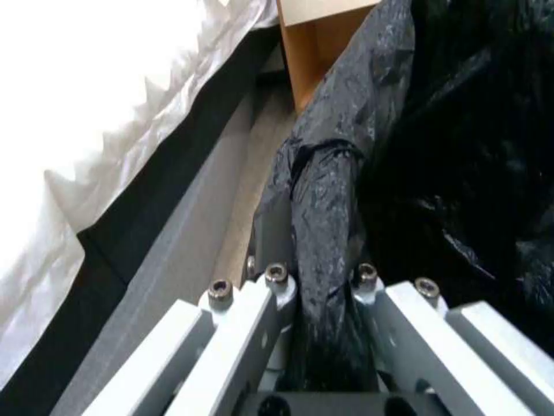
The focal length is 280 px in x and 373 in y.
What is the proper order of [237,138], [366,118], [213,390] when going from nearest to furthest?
[213,390] < [366,118] < [237,138]

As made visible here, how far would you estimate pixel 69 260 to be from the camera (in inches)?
13.77

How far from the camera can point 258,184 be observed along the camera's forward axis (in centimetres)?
90.3

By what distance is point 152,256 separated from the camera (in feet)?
1.777

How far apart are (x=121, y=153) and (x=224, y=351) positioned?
0.423 metres

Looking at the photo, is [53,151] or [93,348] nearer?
[53,151]

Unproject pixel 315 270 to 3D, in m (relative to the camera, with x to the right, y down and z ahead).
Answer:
(0.014, 0.016, 0.096)

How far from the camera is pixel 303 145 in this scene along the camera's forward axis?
12.0cm

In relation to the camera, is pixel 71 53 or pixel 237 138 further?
pixel 237 138

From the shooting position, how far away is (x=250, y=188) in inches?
35.40

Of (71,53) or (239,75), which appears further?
(239,75)

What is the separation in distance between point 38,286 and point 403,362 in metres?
0.390

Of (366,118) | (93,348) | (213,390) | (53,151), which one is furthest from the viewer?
(93,348)

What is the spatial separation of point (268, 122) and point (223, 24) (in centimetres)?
50.7

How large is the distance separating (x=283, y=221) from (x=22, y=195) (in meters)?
0.325

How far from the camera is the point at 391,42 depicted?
5.33 inches

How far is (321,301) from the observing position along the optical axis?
0.298 ft

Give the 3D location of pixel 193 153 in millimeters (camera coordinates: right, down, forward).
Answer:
(-188, -93, 649)

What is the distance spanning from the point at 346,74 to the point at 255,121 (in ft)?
3.444

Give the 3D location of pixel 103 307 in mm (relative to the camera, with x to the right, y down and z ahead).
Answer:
(-281, 123, 458)

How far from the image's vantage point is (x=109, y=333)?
1.504 feet

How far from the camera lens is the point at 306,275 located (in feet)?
0.318

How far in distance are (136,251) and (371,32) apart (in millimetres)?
498
